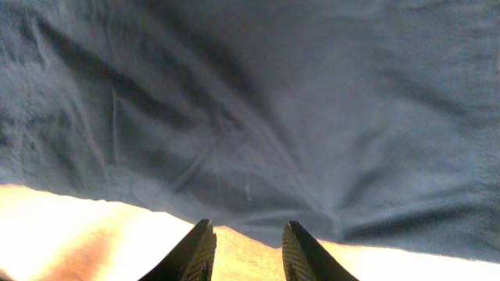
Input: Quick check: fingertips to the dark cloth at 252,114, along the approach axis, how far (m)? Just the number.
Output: 0.13
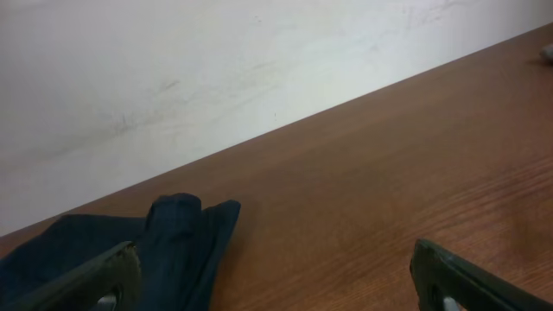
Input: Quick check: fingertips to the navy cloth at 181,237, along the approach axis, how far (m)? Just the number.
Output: 0.15
